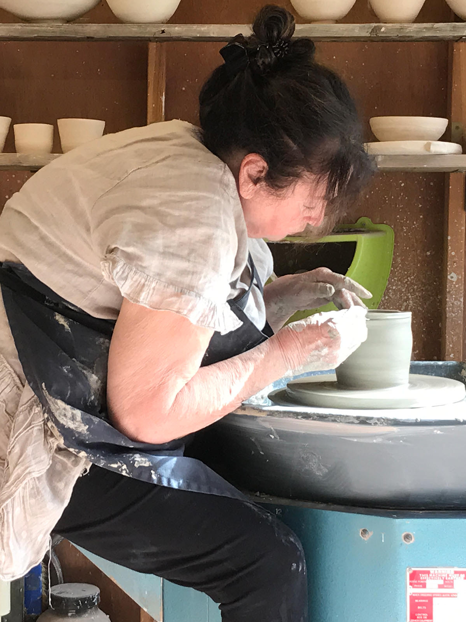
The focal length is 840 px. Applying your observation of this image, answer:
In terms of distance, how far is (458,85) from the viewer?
2.23 m

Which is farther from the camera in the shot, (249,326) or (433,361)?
(433,361)

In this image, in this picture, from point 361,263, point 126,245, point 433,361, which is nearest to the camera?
point 126,245

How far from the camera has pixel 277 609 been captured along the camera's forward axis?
114 centimetres

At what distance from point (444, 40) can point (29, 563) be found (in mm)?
1694

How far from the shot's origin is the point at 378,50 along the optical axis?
2.34 meters

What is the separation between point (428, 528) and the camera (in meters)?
1.10

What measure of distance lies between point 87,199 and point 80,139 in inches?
41.7

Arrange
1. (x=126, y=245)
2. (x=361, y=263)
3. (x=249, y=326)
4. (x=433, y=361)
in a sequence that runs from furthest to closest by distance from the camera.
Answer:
(x=361, y=263) → (x=433, y=361) → (x=249, y=326) → (x=126, y=245)

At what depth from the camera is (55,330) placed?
115 centimetres

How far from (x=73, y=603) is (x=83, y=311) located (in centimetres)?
136

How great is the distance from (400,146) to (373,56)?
450 mm

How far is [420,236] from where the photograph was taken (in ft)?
7.78

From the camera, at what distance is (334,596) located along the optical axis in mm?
1163

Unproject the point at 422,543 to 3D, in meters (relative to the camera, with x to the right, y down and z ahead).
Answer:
(0.25, 0.31, 1.11)

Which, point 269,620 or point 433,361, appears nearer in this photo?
point 269,620

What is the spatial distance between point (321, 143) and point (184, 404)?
1.32ft

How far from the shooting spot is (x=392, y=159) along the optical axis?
204 centimetres

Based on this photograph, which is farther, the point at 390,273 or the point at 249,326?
the point at 390,273

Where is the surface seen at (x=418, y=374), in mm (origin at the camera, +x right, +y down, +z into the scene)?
(360, 123, 1624)

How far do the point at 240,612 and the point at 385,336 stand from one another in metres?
0.49

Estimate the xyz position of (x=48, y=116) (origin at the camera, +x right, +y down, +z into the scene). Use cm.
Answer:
(-53, -56, 241)

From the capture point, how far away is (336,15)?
2057 mm
